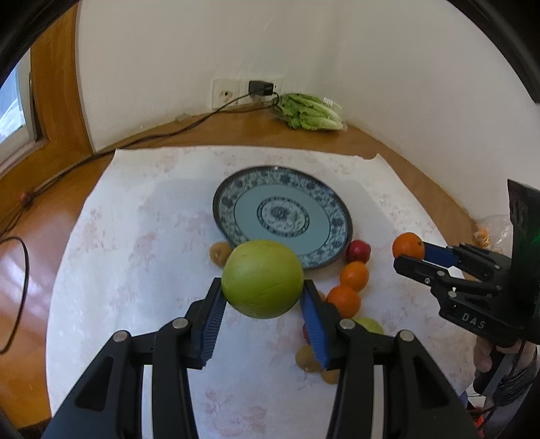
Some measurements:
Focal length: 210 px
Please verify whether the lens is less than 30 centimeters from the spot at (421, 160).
no

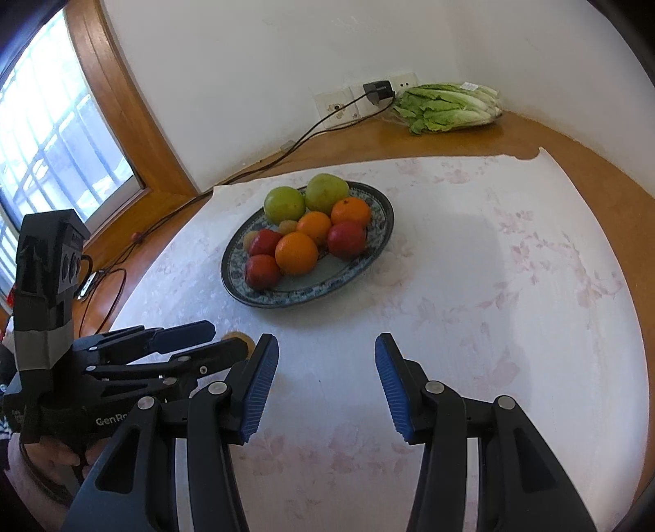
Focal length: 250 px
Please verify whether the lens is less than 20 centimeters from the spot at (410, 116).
no

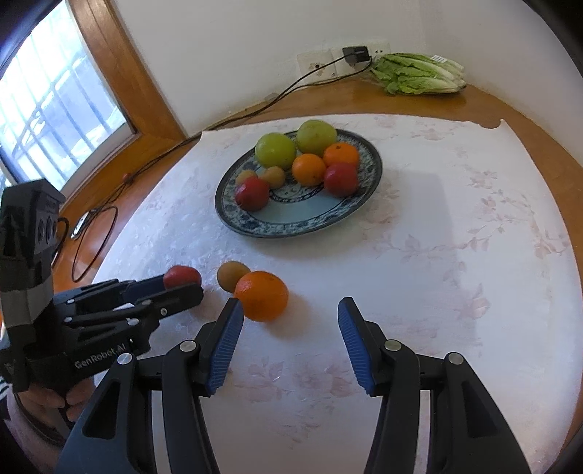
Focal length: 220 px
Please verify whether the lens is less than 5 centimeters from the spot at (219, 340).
no

